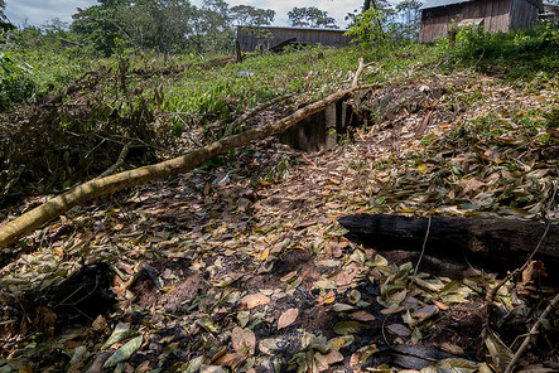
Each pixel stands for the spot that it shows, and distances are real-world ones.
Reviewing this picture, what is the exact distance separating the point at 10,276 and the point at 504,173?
154 inches

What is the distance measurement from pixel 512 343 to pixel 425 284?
1.61 ft

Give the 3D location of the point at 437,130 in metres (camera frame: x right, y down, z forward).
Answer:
(1.74, -0.61, 3.89)

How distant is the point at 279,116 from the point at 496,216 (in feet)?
13.7

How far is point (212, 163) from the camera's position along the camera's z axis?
461cm

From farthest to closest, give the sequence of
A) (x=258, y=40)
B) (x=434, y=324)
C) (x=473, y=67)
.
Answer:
(x=258, y=40), (x=473, y=67), (x=434, y=324)

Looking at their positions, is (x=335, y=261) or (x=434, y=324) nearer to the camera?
(x=434, y=324)

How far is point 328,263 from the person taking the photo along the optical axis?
84.2 inches

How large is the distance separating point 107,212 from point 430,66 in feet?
19.1

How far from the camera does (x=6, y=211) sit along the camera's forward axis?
13.6 feet

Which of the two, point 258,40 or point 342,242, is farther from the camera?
point 258,40

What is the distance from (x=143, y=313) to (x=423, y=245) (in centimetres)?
175

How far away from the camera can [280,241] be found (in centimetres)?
264

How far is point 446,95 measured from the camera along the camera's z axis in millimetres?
4687

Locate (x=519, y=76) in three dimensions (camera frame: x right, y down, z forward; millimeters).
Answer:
(3440, -1566, 5091)

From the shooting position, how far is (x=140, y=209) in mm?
3812

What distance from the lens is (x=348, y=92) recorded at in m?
5.53

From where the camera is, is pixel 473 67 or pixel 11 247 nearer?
pixel 11 247

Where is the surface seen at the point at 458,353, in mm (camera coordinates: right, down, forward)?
(724, 675, 1339)

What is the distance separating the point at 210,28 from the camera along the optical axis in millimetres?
45714

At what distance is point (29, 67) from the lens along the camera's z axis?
838 centimetres

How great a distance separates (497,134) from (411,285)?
2.17m

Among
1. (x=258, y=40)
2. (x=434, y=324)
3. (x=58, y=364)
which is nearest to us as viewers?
(x=434, y=324)
